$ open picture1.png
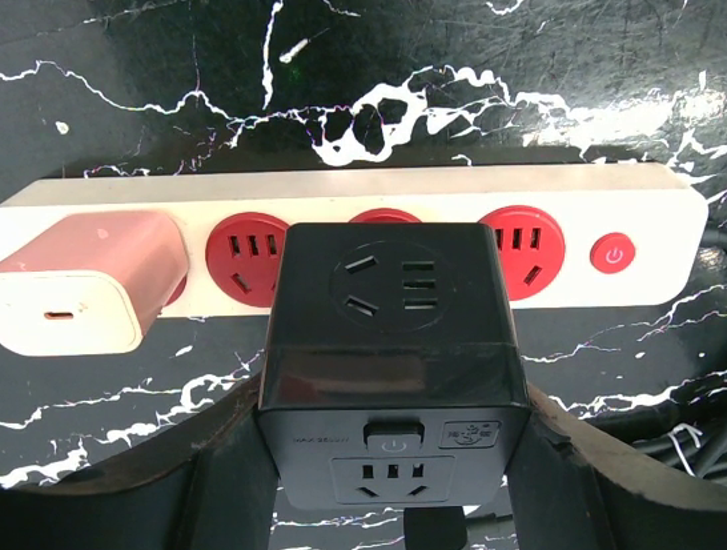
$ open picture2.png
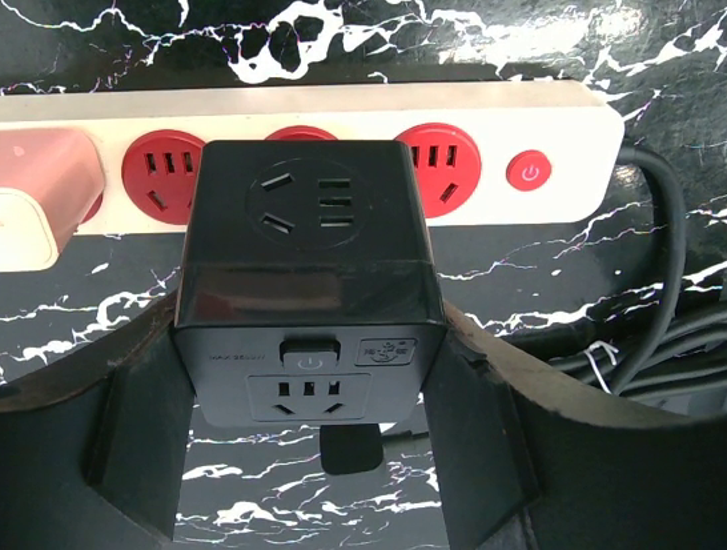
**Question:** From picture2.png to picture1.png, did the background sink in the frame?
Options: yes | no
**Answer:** yes

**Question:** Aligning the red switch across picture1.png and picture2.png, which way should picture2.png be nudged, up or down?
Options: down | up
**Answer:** down

